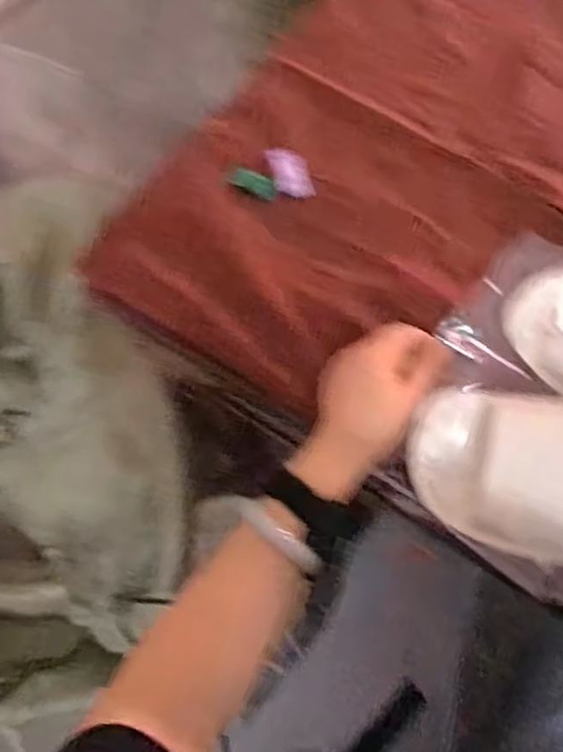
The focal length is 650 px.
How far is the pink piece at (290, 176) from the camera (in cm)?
62.0
